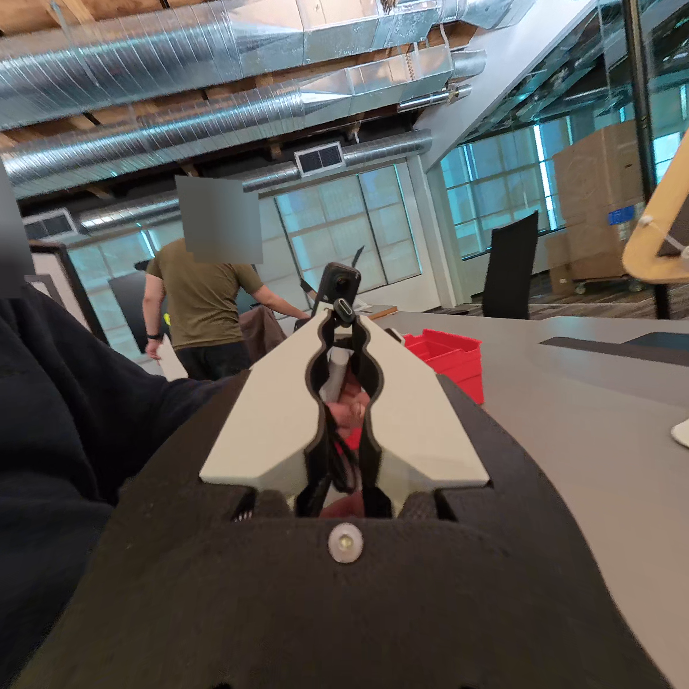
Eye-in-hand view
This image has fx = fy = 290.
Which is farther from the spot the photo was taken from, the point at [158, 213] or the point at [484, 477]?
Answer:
The point at [158, 213].
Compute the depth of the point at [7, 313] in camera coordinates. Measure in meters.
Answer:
Around 0.29 meters.
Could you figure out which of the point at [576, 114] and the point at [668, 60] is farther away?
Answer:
The point at [576, 114].
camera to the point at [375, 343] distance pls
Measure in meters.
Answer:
Around 0.11 meters.
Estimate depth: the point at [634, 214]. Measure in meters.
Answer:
Around 2.86 meters.
